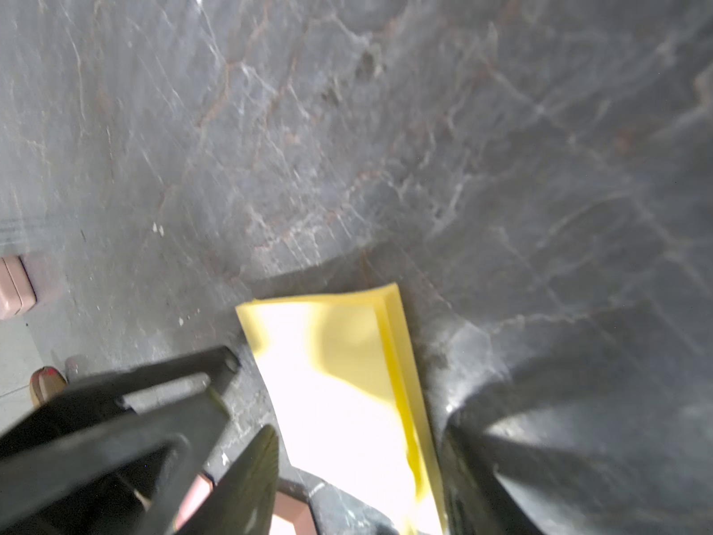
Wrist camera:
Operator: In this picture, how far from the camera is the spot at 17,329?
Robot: about 59.0 cm
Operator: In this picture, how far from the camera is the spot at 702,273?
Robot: about 5.6 cm
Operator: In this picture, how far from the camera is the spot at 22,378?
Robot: about 58.2 cm
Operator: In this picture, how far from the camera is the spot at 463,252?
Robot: about 8.0 cm
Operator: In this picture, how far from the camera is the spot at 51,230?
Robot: about 31.3 cm
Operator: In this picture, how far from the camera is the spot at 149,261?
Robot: about 19.5 cm
